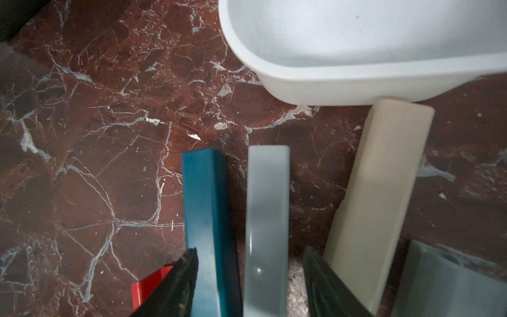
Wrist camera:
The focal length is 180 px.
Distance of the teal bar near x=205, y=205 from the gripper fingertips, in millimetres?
approx. 46 mm
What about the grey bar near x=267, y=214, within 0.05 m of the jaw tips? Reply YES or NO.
YES
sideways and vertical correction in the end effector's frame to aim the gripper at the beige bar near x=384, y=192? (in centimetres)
7.2 cm to the right; 2.9 cm up
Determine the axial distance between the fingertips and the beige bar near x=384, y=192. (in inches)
approx. 0.6 in
